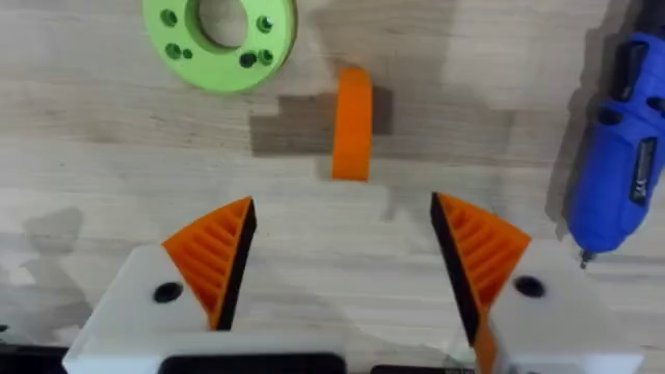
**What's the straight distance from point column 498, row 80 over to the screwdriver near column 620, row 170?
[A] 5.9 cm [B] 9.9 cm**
B

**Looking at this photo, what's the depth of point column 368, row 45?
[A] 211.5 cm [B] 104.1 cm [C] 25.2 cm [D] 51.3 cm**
C

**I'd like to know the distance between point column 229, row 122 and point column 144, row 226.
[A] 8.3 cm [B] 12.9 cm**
B

